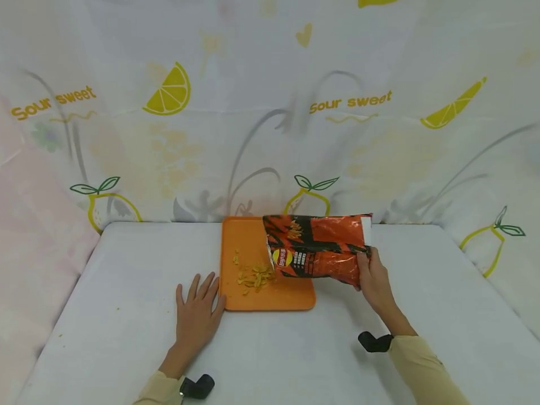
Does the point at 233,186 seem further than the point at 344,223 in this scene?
Yes

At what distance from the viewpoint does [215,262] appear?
63.4cm

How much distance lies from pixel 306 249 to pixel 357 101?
353 mm

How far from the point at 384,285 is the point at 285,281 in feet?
0.681

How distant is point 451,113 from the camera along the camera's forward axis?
0.562 metres

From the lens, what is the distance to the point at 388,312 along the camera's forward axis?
0.473 meters

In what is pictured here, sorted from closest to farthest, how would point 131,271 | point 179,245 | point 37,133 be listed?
point 37,133 < point 131,271 < point 179,245

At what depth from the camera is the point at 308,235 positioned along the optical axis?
0.570 metres

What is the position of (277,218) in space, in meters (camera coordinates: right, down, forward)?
(0.016, 0.038, 0.564)

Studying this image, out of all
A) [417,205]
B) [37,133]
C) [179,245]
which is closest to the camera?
[37,133]

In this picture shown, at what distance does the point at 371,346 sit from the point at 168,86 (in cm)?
63.3

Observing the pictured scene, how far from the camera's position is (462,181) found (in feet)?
2.395

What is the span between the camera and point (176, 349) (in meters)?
0.439

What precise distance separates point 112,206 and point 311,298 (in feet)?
1.836

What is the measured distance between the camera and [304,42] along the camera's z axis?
451mm

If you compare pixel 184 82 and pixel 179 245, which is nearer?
pixel 184 82

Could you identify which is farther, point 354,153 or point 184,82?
point 354,153

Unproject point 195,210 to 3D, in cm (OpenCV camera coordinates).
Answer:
(-20.5, 2.3, 71.2)

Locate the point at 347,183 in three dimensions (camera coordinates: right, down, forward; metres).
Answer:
(0.197, -0.054, 0.700)

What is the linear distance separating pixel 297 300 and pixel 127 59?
601 millimetres

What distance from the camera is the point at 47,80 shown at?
0.432 meters

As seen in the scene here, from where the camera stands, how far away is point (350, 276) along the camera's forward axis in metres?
0.538

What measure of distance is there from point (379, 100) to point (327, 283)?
0.445m
